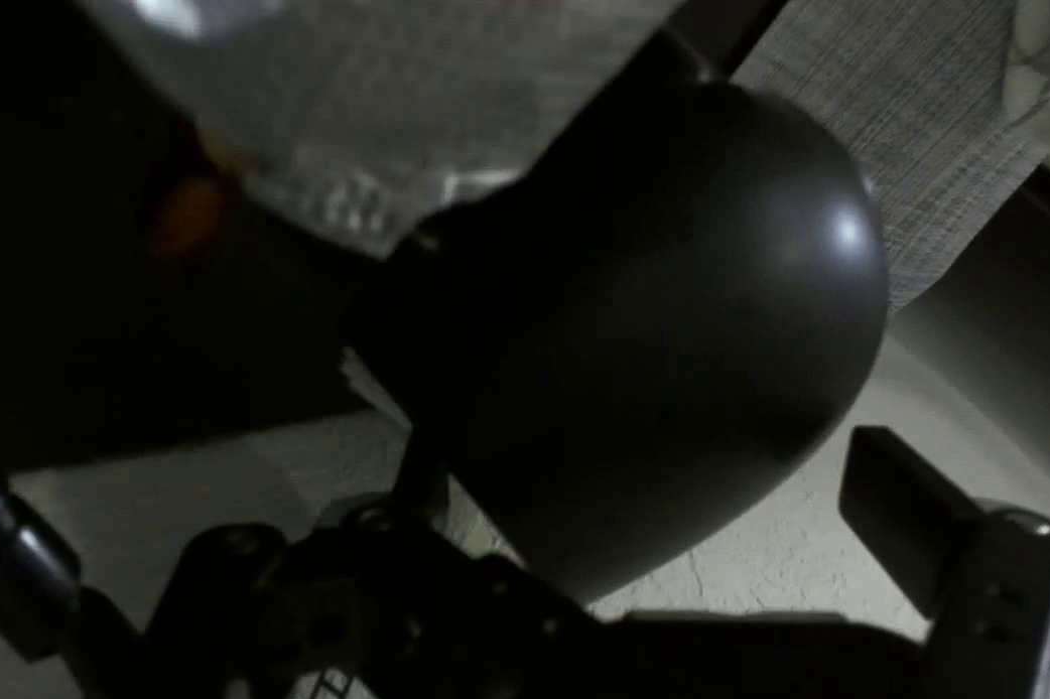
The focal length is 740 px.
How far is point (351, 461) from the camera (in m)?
0.239
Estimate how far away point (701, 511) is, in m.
0.146
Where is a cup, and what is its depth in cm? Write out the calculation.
Location: (662, 303)
Edge pixels: (440, 465), (861, 177)
Apparent size = sqrt((861 - 440)^2 + (465 - 177)^2) = 510 px
Physical size: about 9.4 cm
Distance from the camera = focal length * physical size / apparent size = 740 * 9.4 / 510 = 13.6 cm
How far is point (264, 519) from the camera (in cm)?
21.2
